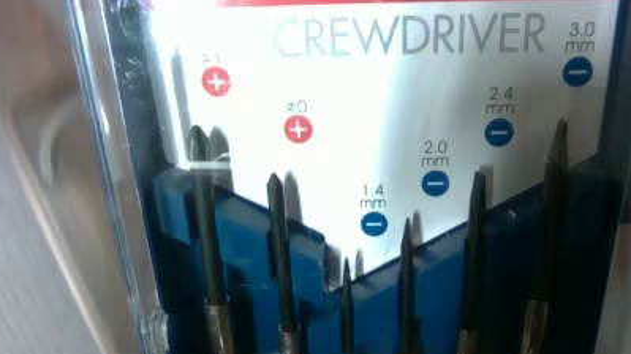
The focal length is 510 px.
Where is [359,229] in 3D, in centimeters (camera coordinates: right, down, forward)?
(0.7, 0.9, 8.1)

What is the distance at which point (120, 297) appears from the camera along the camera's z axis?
0.226 m

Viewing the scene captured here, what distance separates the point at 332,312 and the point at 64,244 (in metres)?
0.178

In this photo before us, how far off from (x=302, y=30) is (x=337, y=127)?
0.014 m

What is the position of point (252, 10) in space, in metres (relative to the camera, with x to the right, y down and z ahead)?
(-0.008, -0.023, 0.075)

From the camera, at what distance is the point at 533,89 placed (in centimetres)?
7.3

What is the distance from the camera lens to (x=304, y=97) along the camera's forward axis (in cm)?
7.7

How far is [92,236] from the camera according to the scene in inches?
8.96

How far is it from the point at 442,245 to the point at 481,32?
3.2cm

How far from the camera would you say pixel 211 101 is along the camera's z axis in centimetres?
8.0

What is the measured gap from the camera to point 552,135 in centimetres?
7.4

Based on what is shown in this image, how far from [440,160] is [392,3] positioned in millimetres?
23

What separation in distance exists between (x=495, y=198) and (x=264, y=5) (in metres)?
0.044

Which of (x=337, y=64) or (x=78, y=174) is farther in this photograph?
(x=78, y=174)

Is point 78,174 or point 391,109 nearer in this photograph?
point 391,109

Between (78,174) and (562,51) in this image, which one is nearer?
(562,51)

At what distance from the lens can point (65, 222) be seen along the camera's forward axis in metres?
0.227

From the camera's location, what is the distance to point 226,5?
7.5 cm

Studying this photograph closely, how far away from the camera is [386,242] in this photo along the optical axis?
0.081 meters

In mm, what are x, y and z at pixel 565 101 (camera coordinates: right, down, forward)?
(37, -11, 73)
